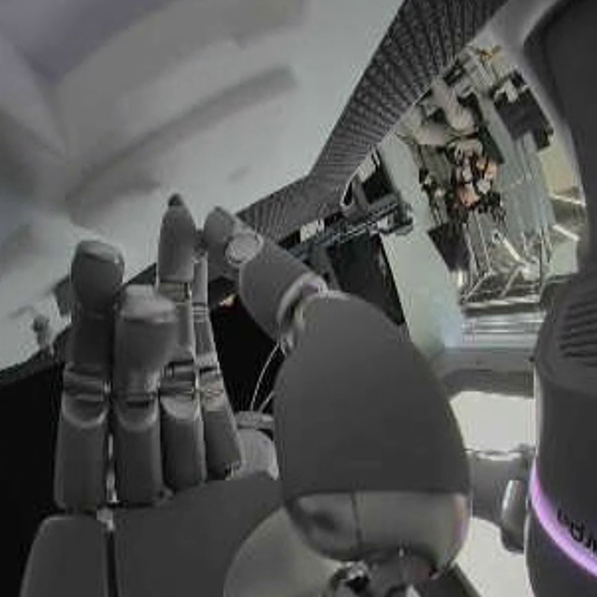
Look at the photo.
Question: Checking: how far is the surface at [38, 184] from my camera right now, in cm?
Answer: 6.1 centimetres

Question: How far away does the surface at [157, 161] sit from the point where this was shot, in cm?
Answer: 10.4 centimetres

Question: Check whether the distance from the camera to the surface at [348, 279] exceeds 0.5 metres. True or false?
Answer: True

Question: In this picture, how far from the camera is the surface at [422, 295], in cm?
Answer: 390.6 centimetres

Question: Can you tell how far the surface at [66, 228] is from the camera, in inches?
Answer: 3.7 inches

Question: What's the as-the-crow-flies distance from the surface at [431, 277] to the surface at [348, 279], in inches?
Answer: 121.7 inches

